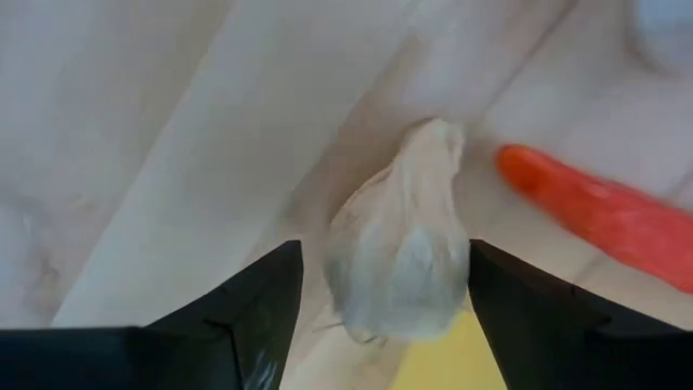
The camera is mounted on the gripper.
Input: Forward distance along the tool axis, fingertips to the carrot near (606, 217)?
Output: 0.5 cm
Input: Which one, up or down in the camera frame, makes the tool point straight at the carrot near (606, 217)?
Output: Up
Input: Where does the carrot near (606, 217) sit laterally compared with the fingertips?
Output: Right: 7.1 cm
